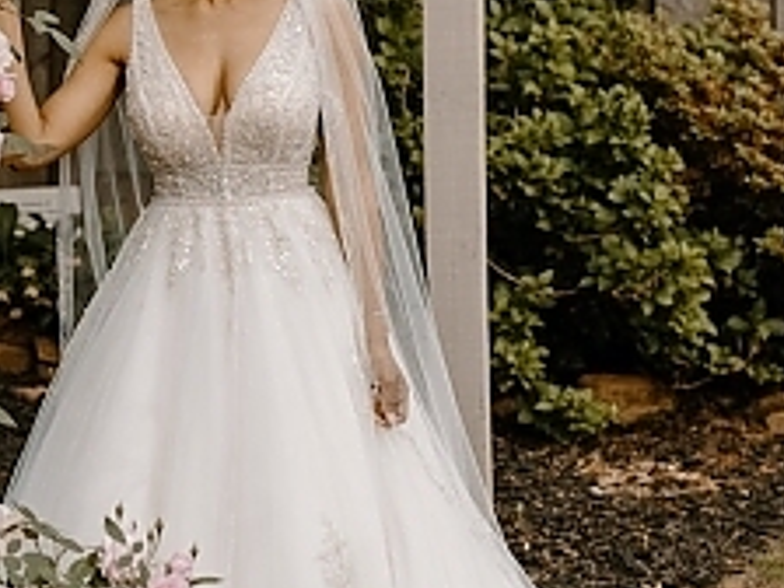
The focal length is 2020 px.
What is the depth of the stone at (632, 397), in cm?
684.0
